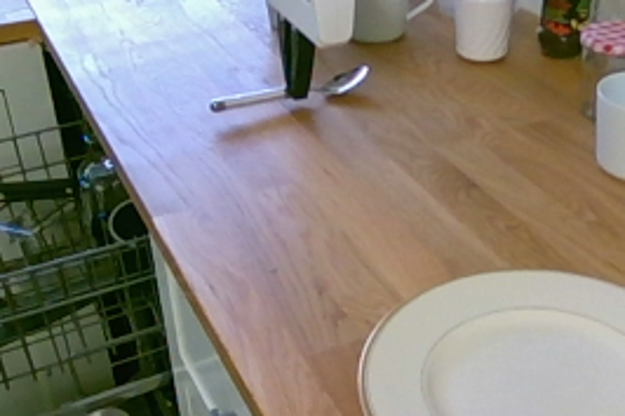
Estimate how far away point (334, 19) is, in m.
0.908
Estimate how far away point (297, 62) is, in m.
1.006
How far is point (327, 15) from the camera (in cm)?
90.2
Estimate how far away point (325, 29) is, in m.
0.908
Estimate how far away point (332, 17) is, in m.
0.905
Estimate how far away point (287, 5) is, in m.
0.966
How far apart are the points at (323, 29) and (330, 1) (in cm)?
2.9
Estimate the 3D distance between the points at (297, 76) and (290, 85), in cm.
2.8
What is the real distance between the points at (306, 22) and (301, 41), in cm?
6.2
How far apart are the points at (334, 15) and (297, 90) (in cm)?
14.9
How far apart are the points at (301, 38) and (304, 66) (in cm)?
3.8
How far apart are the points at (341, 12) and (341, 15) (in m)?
0.002
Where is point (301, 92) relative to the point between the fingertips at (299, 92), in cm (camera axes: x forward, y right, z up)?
-1.2, 0.4, -0.2
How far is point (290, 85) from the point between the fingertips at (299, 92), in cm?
1.4
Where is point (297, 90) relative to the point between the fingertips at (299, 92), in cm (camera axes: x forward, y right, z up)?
-1.7, -0.1, 0.0
